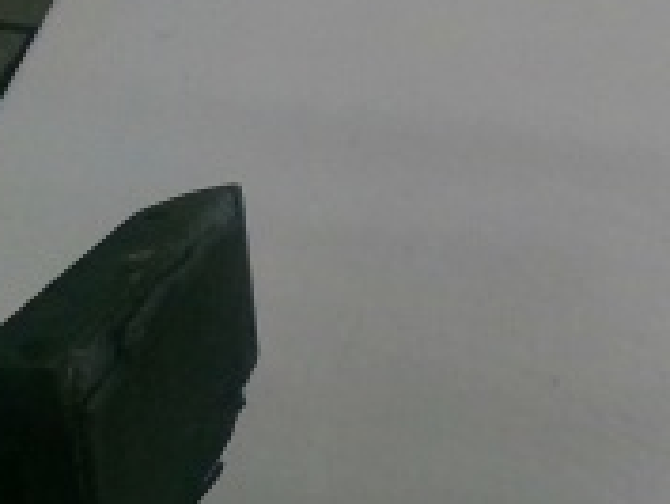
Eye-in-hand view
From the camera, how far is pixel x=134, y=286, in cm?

~7.8 centimetres

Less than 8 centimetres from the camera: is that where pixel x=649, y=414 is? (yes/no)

no

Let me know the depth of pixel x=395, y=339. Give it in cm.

~15.4 centimetres

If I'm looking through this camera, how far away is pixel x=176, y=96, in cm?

~18.9 centimetres

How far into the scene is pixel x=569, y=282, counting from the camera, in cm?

~15.8 centimetres

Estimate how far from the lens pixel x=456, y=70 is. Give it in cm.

~18.9 centimetres

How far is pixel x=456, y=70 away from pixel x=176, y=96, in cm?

~6.2 centimetres

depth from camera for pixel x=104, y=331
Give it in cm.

~7.2 centimetres

